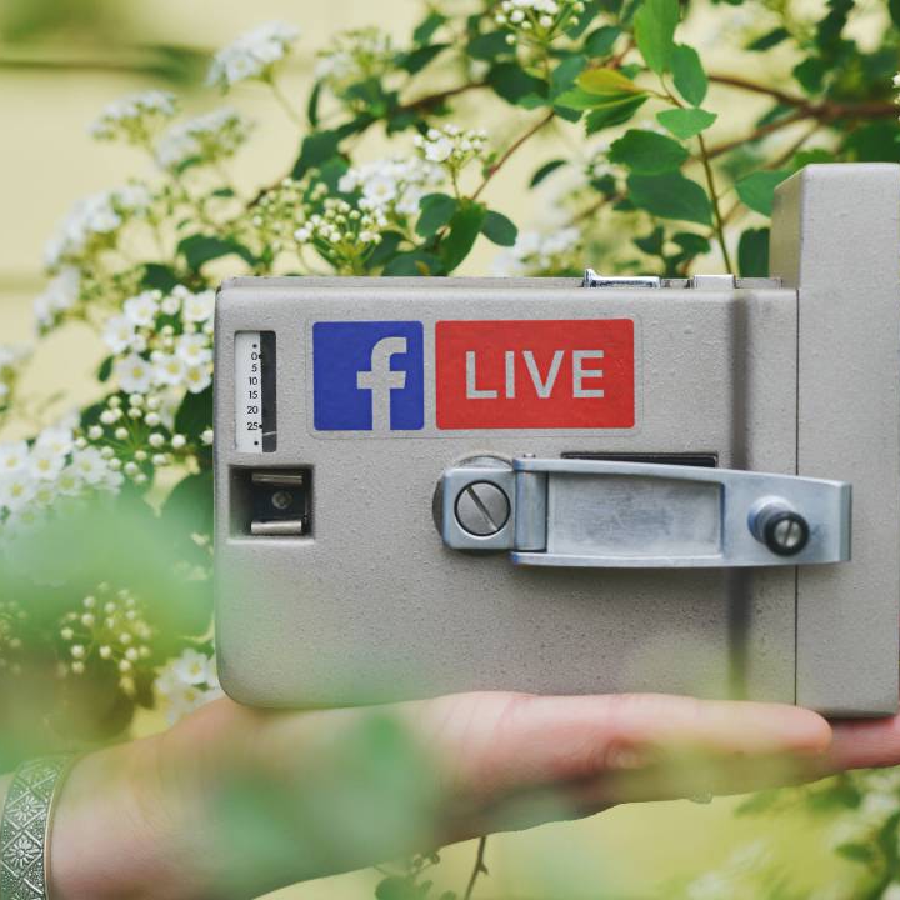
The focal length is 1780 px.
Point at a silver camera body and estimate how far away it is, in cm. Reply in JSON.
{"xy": [638, 479], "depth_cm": 31.6}
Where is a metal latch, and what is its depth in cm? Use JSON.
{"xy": [639, 514], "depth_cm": 31.6}
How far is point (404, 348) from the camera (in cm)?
31.9
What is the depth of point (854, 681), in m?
0.321
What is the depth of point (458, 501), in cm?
31.6
